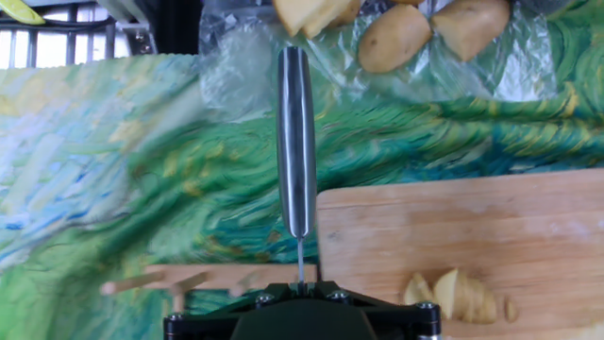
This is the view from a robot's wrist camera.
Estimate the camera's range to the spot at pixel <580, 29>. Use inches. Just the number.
16.4
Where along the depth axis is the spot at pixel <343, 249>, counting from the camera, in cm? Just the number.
38.7
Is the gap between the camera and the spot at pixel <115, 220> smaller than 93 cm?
Yes.
